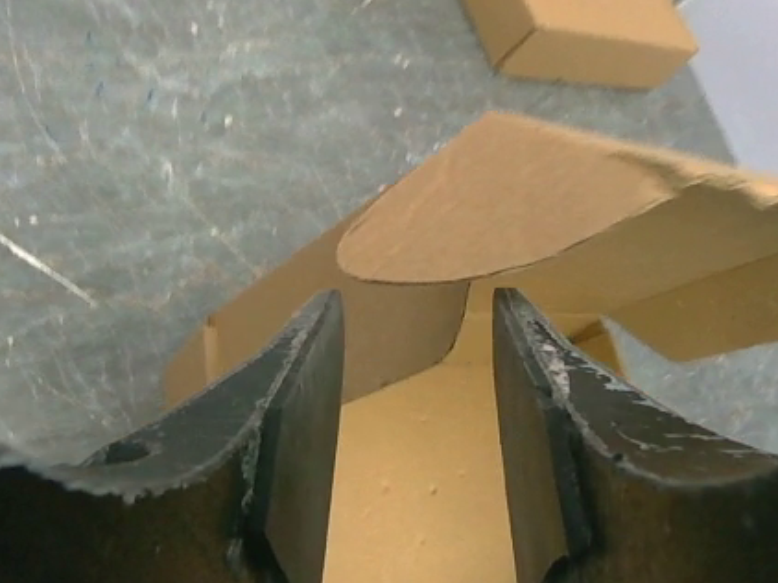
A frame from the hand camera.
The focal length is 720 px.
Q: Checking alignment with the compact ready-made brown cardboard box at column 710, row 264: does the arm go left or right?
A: right
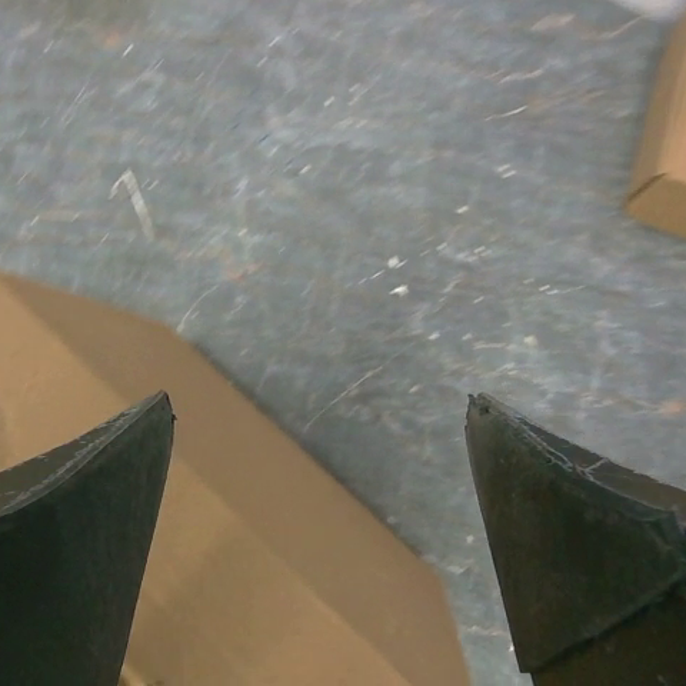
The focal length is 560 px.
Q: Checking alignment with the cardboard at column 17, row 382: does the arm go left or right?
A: left
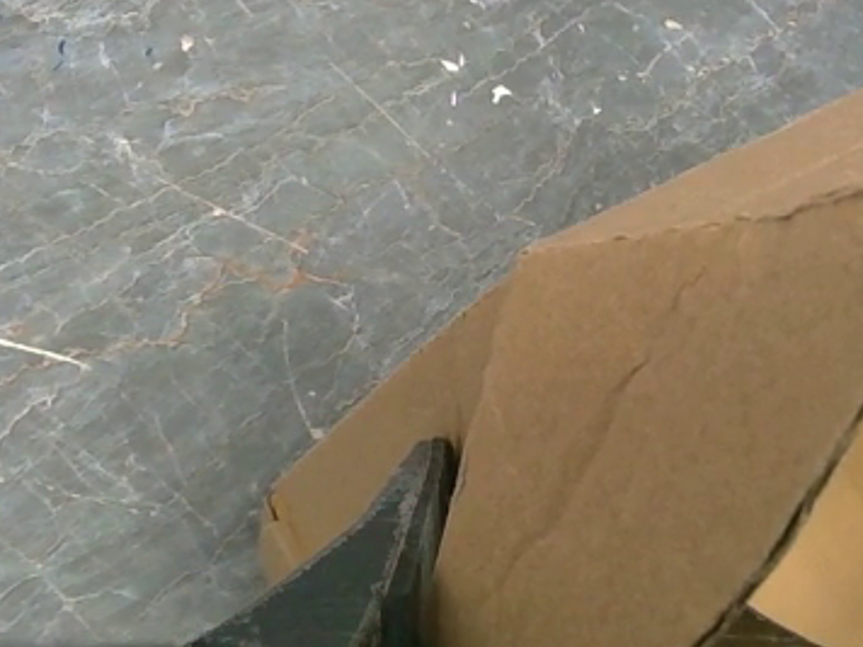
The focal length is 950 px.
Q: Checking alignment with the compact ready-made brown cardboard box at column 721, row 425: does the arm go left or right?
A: right
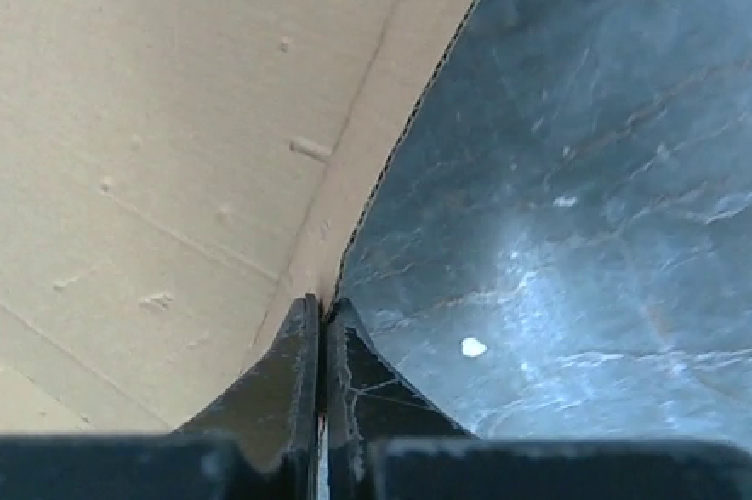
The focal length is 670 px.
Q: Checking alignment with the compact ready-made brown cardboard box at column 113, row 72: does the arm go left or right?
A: left
